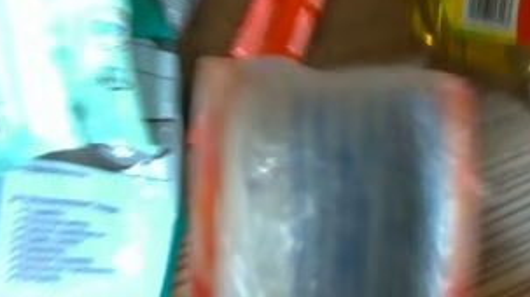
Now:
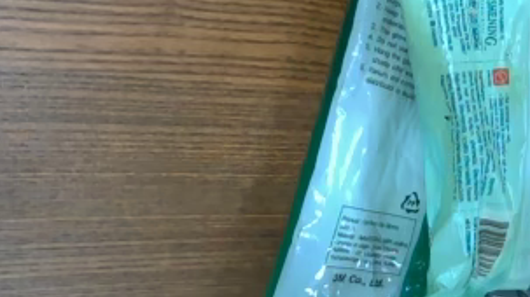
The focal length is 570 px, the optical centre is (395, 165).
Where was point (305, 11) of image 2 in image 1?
out of view
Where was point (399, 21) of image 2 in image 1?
out of view
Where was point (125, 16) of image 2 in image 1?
out of view
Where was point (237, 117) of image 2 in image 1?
out of view
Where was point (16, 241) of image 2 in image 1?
out of view
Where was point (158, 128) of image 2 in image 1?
out of view
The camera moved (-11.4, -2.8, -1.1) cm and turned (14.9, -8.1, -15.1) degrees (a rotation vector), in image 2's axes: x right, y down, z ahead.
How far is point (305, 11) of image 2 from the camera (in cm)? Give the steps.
Match in image 1: out of view, so can't triangulate
Depth by eye ~ 20.1 cm
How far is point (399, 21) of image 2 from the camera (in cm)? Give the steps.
Match in image 1: out of view, so can't triangulate
Depth by eye ~ 19.1 cm
